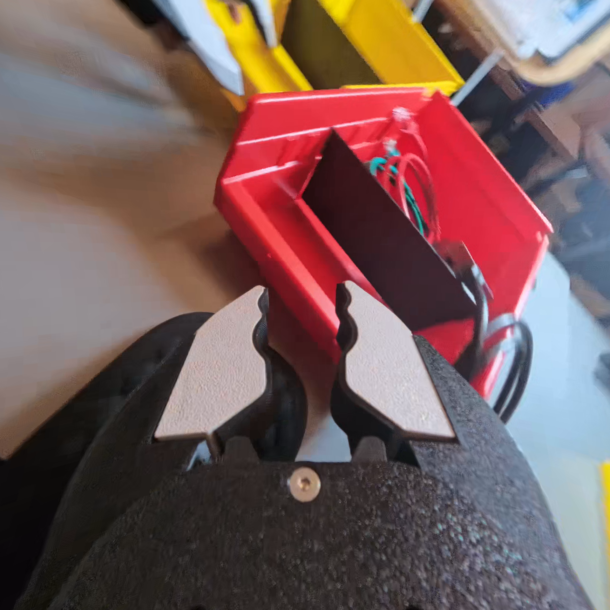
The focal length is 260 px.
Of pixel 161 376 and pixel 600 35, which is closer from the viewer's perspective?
pixel 161 376

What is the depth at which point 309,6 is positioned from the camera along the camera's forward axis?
0.994 ft

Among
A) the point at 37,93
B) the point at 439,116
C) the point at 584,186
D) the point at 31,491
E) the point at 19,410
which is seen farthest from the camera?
the point at 584,186

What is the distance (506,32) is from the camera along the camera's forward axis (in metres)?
0.346

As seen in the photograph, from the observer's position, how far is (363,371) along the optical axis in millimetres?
78

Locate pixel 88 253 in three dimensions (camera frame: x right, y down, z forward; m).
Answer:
(-0.146, -0.035, 0.173)

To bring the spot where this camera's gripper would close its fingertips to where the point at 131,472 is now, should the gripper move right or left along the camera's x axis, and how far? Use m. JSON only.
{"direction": "left", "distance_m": 0.037}

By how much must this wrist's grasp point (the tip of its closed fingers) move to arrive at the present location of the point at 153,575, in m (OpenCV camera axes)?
(-0.023, 0.050, -0.105)

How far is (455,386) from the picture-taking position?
2.90 inches

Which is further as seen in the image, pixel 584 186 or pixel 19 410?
pixel 584 186

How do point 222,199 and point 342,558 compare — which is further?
point 222,199

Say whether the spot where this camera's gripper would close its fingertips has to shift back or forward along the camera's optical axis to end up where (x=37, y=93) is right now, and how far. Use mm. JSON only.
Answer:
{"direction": "forward", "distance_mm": 51}

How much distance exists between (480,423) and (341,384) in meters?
0.036

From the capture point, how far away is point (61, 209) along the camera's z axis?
0.175 meters

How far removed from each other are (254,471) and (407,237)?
8.10 inches

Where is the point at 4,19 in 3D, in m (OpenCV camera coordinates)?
(-0.239, -0.228, 0.204)

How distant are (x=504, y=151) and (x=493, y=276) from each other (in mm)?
1747

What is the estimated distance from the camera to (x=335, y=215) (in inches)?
9.86

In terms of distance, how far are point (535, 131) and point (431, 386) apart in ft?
6.016

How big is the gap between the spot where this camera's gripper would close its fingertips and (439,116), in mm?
308

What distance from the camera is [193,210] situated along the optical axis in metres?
0.219

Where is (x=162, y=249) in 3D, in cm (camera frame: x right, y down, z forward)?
(-10.9, -4.3, 19.6)

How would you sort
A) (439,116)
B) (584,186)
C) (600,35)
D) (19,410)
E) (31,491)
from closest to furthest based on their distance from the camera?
(31,491) → (19,410) → (439,116) → (600,35) → (584,186)

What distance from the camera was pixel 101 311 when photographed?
16.4cm

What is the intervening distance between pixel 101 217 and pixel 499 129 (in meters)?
1.481

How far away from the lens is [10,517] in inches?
4.24

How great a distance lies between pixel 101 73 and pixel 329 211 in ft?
0.767
